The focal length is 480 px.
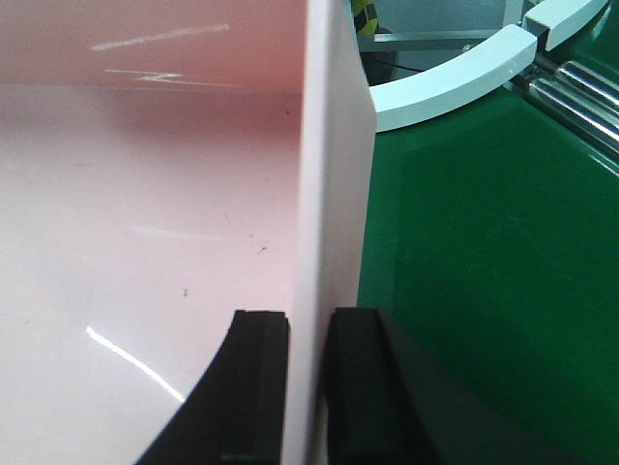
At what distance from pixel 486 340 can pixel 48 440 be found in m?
0.300

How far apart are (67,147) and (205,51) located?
90 mm

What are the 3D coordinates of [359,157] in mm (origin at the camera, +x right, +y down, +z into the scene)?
(17, -21, 167)

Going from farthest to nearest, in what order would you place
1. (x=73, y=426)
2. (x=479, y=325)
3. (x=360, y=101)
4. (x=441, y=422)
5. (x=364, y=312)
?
(x=479, y=325) → (x=73, y=426) → (x=360, y=101) → (x=364, y=312) → (x=441, y=422)

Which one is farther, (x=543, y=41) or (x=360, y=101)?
(x=543, y=41)

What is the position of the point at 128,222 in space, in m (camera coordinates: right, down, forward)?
(-0.087, 0.002, 0.232)

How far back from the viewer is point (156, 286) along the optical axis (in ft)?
0.731

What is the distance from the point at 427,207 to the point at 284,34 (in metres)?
0.295

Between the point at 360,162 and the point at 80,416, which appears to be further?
the point at 80,416

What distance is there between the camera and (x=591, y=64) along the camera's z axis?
1.669 feet

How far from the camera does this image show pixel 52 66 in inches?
8.94

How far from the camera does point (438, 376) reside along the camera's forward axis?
0.083 m

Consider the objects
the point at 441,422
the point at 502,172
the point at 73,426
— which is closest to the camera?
the point at 441,422

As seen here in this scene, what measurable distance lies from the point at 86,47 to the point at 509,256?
0.348 metres

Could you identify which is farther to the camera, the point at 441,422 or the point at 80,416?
the point at 80,416

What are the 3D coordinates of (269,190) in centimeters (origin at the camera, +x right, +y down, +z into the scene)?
(-1.9, -1.3, 23.1)

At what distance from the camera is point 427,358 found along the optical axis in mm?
89

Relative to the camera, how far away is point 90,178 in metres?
0.237

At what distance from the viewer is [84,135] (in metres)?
0.240

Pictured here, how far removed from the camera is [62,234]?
23.1cm

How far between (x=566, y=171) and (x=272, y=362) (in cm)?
44.2

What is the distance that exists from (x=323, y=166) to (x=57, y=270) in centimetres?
17.7

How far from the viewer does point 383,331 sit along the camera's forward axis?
98 mm
